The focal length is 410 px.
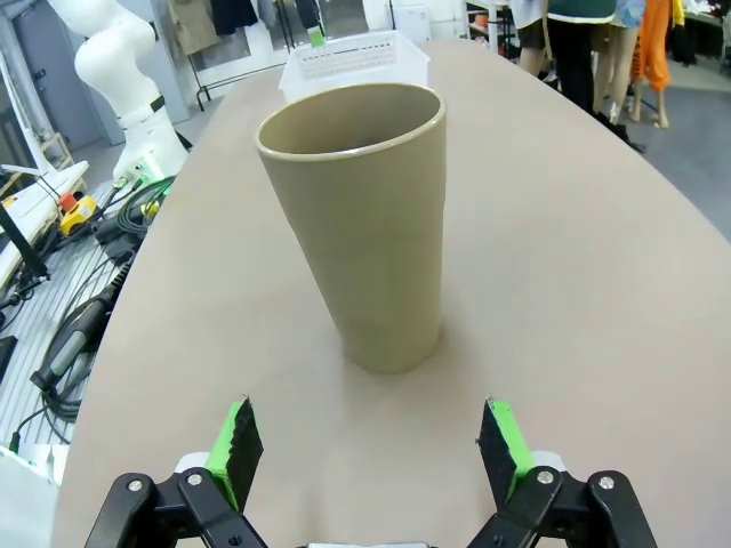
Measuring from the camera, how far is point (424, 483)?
0.21 m

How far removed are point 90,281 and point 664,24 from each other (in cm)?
304.6

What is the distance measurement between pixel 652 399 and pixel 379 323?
7.07 inches

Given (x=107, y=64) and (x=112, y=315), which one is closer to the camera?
(x=112, y=315)

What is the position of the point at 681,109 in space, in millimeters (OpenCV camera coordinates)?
(2513, -1432, 2412)

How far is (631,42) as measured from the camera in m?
1.59

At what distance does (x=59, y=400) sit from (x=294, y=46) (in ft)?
13.15

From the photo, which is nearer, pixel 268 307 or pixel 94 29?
pixel 268 307

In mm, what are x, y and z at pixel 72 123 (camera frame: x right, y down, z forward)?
(-3461, -1928, 3729)

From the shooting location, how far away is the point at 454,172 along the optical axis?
0.42 meters

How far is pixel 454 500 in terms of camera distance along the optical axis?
0.20m

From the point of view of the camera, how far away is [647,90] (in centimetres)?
263.8

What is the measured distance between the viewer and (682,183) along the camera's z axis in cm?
175.7

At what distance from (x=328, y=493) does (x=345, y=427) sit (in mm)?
43

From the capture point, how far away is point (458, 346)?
0.27 m

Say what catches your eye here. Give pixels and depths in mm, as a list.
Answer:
- cup [366,223]: 167 mm

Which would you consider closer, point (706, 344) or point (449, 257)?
point (706, 344)

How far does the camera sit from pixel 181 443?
0.25 meters
